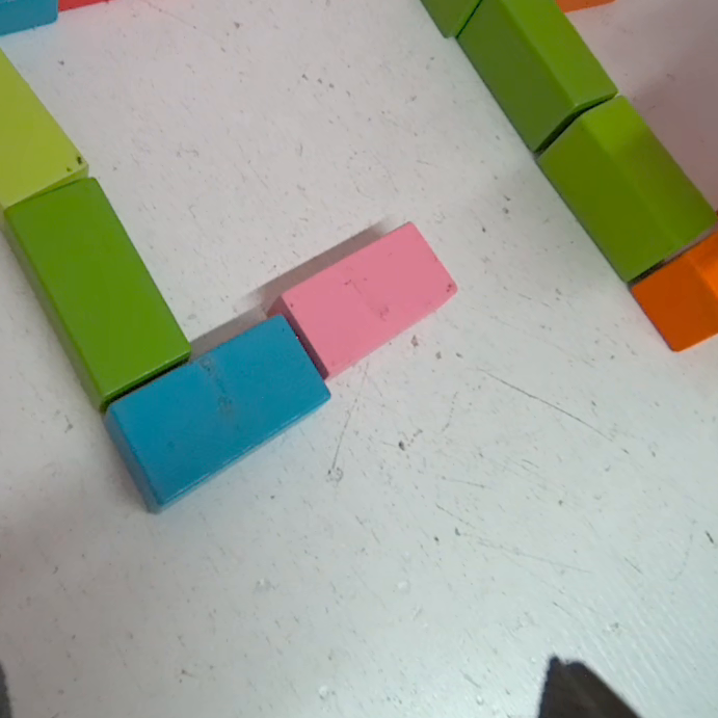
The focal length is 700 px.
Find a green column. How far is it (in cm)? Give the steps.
Location: (581, 127)
Opposite edges: (576, 119), (674, 254)
Span in pixels = √((674 − 576)² + (254 − 119)²) = 167 px
Real span ≈ 6.1 cm
Distance from the camera = focal length × real span ÷ span in pixels = 700 × 6.1 ÷ 167 = 25.6 cm
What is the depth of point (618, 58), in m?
0.345
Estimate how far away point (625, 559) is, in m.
0.233
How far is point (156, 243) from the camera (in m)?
0.227
